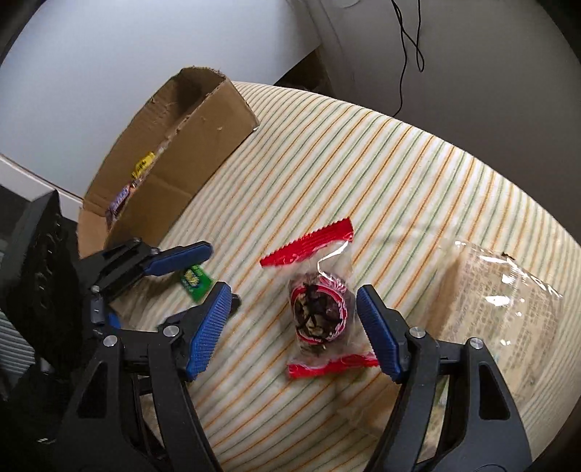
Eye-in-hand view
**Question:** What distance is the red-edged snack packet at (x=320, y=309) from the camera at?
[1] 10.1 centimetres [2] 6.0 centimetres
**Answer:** 1

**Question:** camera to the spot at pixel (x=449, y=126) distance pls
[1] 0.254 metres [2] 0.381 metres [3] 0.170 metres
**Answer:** 2

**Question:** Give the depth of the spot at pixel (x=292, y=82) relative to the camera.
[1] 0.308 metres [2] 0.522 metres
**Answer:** 2

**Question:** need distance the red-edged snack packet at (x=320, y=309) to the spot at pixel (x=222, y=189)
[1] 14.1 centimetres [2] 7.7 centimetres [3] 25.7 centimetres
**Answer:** 1

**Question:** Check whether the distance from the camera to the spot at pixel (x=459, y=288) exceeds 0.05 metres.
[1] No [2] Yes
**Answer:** 2

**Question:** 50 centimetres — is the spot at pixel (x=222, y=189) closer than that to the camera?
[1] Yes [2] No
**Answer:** 1

